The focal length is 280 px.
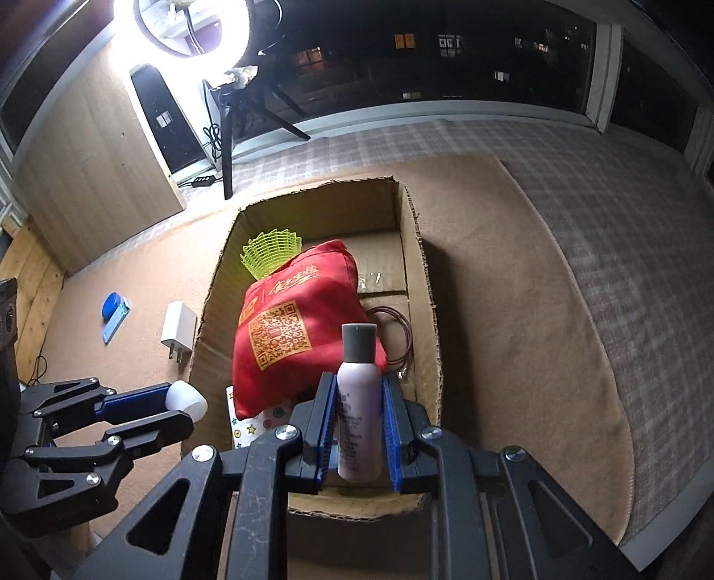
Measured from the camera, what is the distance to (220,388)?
0.201 metres

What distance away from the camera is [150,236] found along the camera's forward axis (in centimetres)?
41.3

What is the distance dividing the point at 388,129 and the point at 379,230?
27.4 cm

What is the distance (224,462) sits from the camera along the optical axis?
67mm

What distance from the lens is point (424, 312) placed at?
180mm

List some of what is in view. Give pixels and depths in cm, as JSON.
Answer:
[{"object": "grey cap", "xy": [359, 343], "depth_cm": 11.6}]

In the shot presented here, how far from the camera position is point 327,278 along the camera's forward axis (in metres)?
0.176

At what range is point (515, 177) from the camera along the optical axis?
0.304 meters

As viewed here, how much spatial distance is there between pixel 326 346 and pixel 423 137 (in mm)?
400

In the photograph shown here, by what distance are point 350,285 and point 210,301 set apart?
12.0cm

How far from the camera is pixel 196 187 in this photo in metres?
0.457

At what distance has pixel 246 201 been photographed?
0.371 metres

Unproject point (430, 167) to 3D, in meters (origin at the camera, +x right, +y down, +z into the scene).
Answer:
(0.099, -0.194, 0.331)

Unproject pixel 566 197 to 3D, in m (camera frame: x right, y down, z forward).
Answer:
(0.287, -0.156, 0.277)

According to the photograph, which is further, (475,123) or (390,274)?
(475,123)

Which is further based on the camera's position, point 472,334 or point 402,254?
point 402,254

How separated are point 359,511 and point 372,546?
75 millimetres

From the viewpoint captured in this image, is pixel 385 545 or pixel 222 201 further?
pixel 222 201
